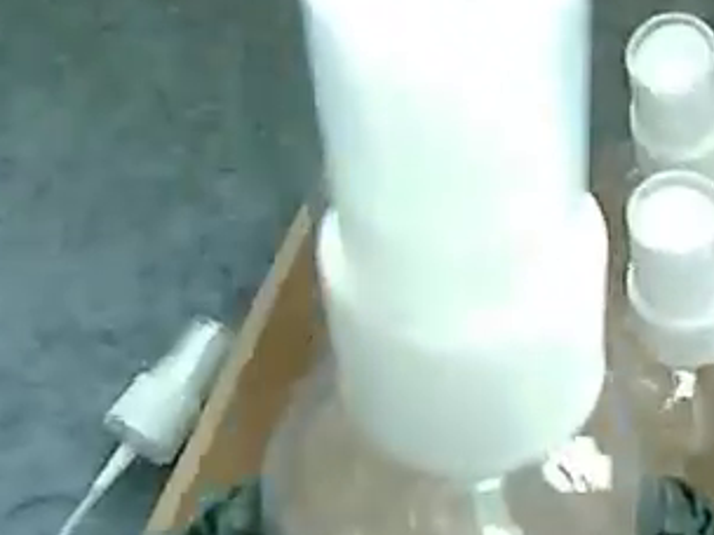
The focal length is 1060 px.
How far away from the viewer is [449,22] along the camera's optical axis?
6.9cm

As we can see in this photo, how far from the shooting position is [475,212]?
0.076m

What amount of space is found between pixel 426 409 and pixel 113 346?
26.4 centimetres

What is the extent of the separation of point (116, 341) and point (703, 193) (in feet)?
0.701

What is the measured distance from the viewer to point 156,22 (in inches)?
16.33

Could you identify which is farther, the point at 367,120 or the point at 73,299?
the point at 73,299

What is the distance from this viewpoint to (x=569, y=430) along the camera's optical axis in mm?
98

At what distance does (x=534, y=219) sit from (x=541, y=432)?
0.082 ft

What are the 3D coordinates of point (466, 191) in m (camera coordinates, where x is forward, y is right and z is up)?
(0.075, 0.008, 0.005)

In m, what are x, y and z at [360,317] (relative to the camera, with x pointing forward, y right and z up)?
(0.087, 0.000, -0.004)

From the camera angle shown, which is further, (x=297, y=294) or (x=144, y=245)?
(x=144, y=245)

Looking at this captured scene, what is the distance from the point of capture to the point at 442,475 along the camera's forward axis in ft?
0.321

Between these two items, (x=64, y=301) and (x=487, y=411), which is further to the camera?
(x=64, y=301)

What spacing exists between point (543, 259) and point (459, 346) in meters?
0.010

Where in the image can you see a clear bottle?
(442, 332)

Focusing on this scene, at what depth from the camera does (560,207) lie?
0.080 m

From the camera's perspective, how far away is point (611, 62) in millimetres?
389

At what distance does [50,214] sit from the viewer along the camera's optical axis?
37.2 centimetres
